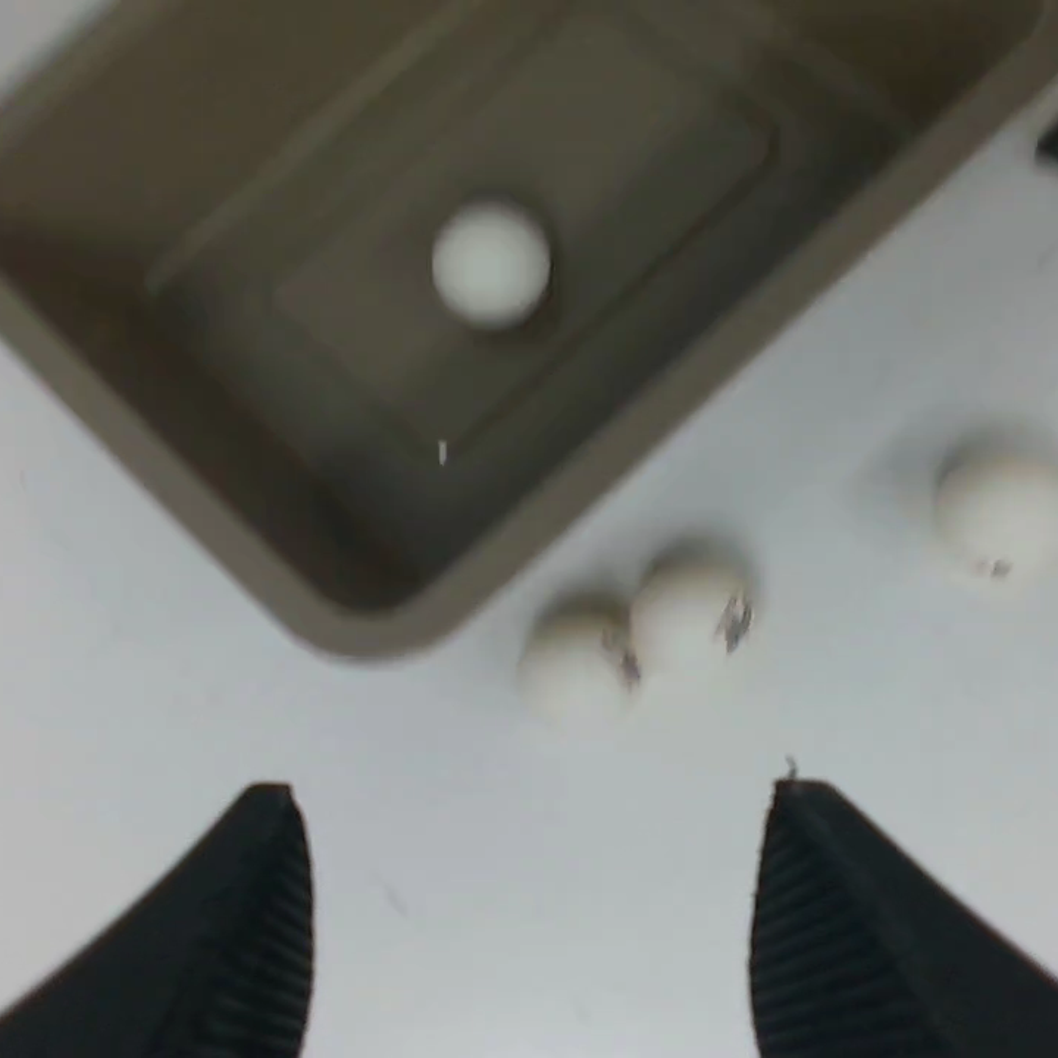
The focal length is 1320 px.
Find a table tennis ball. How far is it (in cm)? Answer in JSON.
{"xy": [492, 244], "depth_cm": 46.8}
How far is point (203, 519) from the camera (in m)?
0.392
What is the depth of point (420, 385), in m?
0.490
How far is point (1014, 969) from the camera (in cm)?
8.3
